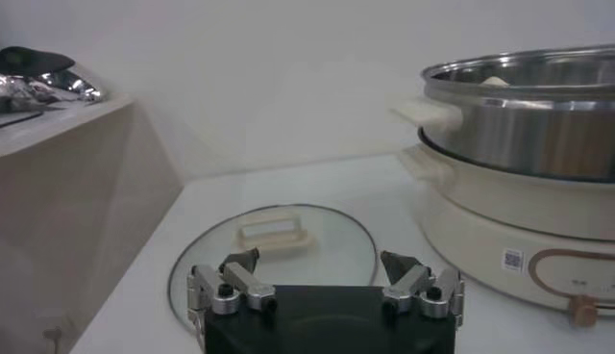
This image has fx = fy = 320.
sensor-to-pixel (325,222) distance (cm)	50.0
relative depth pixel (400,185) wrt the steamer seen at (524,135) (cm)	32.7
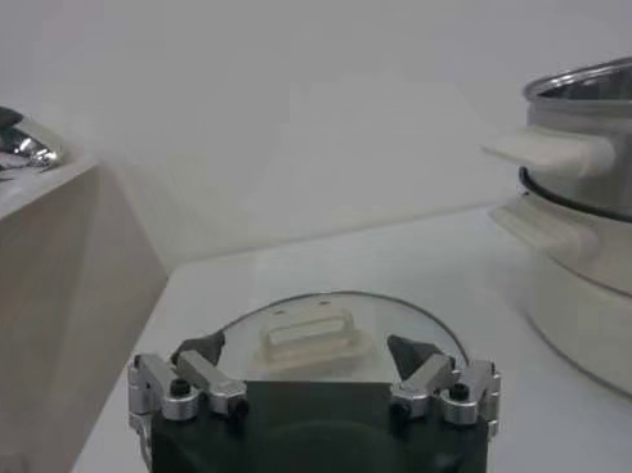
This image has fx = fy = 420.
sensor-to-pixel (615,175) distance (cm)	26.9
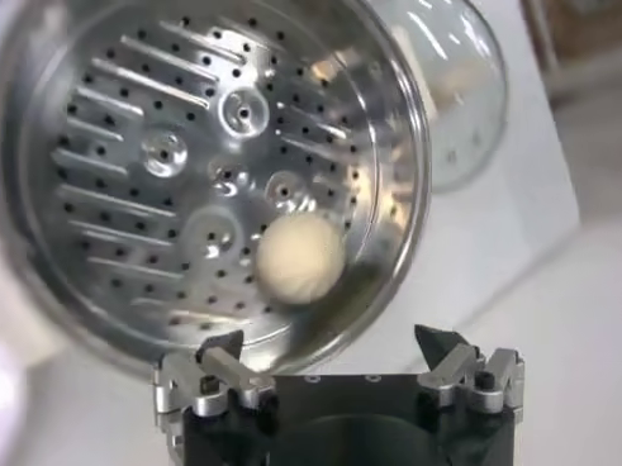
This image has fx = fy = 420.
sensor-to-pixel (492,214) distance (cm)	65.1
